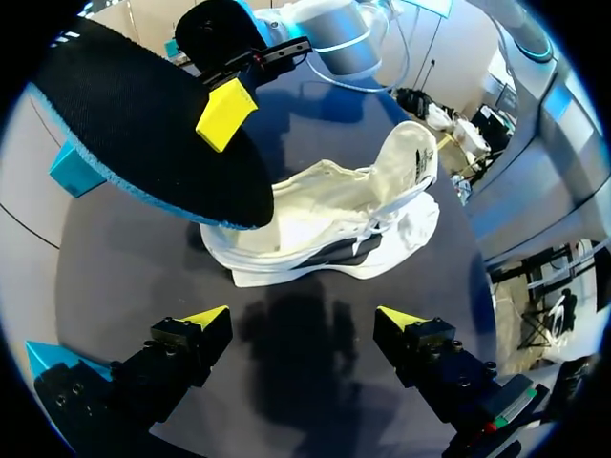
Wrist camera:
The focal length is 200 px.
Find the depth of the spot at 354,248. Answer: 19.5 cm
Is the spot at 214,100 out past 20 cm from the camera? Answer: no
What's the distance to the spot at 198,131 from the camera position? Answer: 7.8 cm
